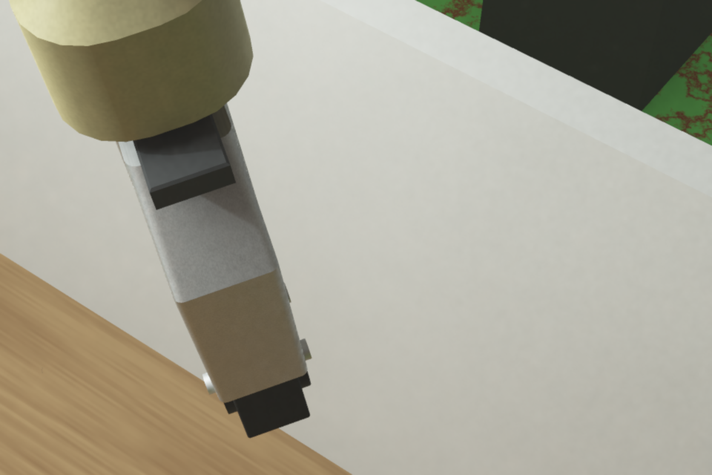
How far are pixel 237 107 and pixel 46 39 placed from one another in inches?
14.14

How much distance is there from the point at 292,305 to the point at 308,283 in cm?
2.0

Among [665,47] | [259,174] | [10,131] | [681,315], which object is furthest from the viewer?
[665,47]

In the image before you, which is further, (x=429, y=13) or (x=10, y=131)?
(x=10, y=131)

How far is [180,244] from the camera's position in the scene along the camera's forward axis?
28.6 cm

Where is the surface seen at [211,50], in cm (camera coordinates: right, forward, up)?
(-2.3, 26.3, 3.0)

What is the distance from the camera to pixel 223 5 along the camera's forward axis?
261mm

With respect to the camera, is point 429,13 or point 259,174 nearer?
point 429,13

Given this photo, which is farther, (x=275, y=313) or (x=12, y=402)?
(x=12, y=402)

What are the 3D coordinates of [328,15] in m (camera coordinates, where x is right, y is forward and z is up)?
(-0.009, 0.549, 0.075)

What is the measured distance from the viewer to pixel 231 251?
0.29 m

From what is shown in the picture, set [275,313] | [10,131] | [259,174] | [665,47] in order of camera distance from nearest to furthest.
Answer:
[275,313] < [259,174] < [10,131] < [665,47]

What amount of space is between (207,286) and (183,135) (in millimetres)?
28

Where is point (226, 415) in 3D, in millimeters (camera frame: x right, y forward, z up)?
(-59, 746, -81)

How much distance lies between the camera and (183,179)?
27.3 centimetres

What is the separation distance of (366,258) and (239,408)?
25.4 cm

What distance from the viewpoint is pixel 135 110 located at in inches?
10.48

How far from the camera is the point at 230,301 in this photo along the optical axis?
0.29 metres

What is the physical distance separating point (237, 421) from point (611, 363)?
0.23m

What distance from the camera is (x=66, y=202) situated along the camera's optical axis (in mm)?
735

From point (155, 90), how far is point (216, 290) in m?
0.04

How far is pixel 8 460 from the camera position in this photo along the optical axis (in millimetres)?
724

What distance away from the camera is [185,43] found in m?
0.26
